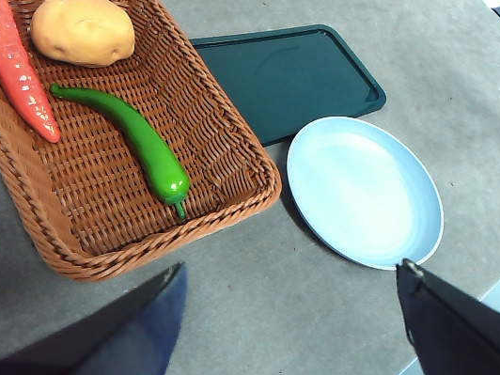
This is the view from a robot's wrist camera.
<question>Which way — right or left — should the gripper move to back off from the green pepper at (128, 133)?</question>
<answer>right</answer>
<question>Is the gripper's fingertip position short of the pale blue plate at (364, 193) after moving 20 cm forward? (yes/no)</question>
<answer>yes</answer>
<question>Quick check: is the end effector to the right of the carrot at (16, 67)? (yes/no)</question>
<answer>yes</answer>
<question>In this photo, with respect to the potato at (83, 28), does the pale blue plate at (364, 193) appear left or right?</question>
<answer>right</answer>
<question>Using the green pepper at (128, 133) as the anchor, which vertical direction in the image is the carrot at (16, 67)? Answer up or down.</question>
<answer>up</answer>
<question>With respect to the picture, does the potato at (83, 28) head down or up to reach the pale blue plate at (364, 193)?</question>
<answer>down</answer>
